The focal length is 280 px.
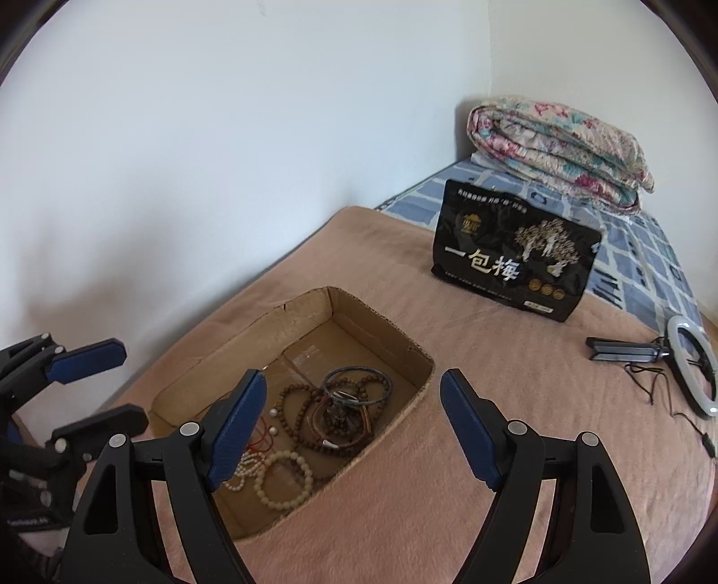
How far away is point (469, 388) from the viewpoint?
0.309 ft

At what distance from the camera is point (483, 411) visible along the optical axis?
8.0 cm

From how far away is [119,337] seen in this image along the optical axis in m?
0.283

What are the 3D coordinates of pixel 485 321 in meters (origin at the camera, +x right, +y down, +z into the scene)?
(0.180, 0.031, 0.344)

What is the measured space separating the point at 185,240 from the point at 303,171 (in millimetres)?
233

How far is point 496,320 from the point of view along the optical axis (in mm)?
344

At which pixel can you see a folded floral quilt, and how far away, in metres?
(557, 148), 0.633 metres

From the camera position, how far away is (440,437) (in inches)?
9.56

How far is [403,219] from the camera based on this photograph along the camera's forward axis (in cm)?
57.6

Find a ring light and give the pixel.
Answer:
(693,363)

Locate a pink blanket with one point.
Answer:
(493, 360)

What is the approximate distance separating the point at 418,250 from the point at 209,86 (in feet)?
1.362

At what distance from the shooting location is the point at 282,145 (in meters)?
0.381

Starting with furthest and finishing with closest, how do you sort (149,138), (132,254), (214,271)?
(214,271), (132,254), (149,138)

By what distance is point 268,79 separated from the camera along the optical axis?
299mm

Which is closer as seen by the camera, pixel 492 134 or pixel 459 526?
pixel 459 526

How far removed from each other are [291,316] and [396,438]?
6.98 inches

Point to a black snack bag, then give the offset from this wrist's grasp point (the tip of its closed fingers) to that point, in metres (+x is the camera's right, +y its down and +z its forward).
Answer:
(516, 260), offset (0.220, -0.089, 0.196)

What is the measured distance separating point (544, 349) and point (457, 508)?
232mm

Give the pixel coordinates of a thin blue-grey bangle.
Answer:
(357,386)

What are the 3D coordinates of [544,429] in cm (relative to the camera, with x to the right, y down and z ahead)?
(21.0, 14.4, 22.6)

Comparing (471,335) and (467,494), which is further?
(471,335)
